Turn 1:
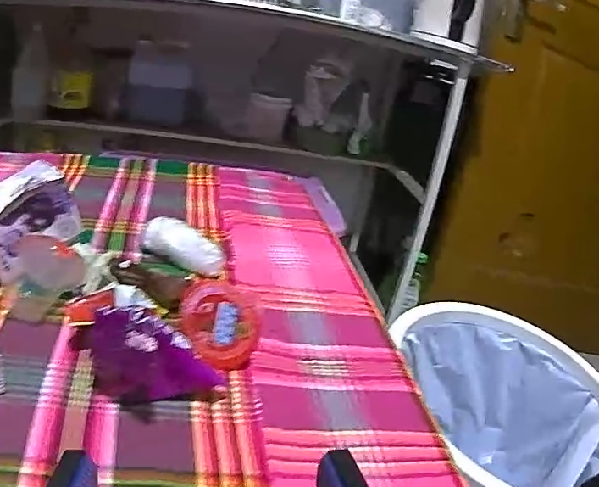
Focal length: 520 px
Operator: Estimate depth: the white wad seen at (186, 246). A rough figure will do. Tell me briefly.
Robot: 361 mm or so.
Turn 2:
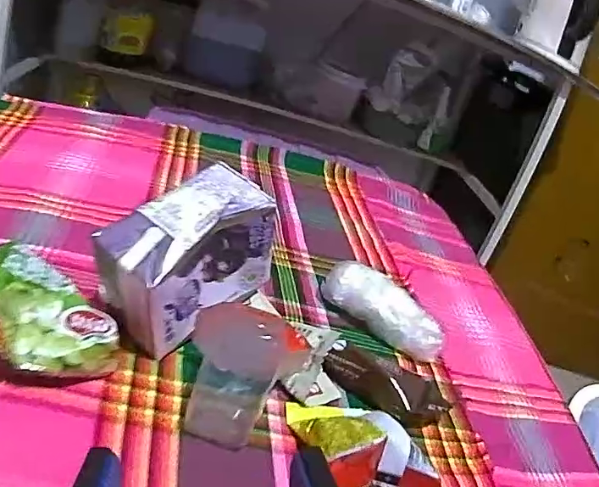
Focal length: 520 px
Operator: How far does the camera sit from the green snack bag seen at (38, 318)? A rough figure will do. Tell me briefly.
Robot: Close to 171 mm.
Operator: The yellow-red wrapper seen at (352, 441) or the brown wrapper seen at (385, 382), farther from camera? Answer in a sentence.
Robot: The brown wrapper is the more distant one.
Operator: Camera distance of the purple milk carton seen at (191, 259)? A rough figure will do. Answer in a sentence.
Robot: The camera is 195 mm from the purple milk carton seen at (191, 259).
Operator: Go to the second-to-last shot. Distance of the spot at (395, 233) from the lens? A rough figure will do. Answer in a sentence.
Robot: The camera is 1366 mm from the spot at (395, 233).
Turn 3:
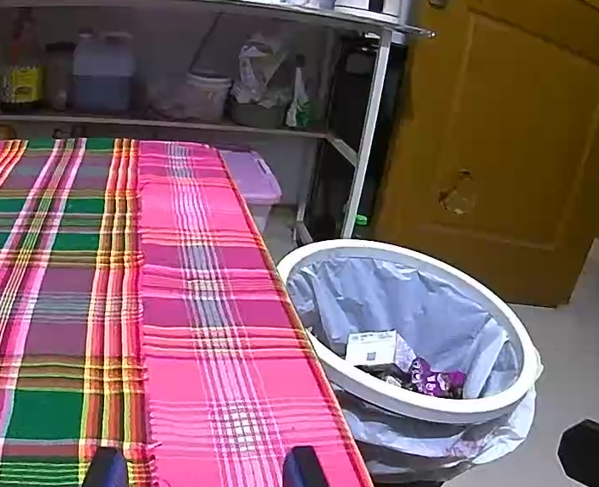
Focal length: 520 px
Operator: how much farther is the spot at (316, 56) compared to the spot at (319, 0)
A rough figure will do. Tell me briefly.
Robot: Roughly 284 mm farther from the camera.
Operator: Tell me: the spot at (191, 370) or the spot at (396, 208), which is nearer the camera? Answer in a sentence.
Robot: The spot at (191, 370) is the nearer one.
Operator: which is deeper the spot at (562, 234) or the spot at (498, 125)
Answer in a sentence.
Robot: My answer is the spot at (562, 234).
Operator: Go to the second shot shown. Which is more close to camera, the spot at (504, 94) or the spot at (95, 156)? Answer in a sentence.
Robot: The spot at (95, 156) is closest.
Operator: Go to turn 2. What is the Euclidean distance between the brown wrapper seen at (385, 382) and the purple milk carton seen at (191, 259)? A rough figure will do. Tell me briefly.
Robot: About 104 mm.
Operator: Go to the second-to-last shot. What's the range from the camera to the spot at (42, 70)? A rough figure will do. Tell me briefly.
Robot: 1049 mm, roughly.
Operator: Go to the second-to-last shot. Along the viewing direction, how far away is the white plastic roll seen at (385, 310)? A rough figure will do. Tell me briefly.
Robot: 272 mm.
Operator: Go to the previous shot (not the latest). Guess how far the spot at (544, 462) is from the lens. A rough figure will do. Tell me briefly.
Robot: 239 mm or so.
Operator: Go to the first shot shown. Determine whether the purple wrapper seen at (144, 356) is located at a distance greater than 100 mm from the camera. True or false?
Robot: true
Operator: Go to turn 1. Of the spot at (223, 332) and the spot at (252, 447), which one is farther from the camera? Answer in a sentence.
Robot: That's the spot at (223, 332).
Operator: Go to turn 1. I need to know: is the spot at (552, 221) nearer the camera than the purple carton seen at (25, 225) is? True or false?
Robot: false
